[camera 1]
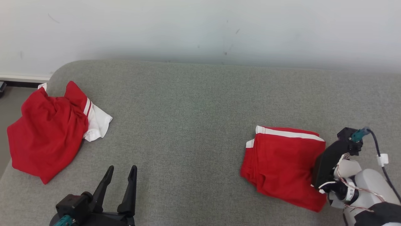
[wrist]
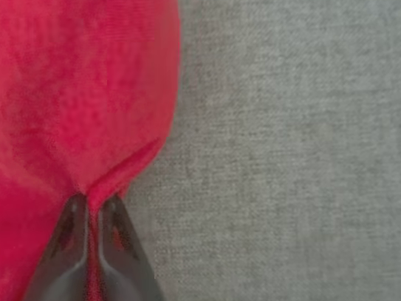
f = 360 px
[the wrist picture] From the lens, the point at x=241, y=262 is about 103 millimeters away.
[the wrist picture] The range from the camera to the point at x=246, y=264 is 103 millimeters.
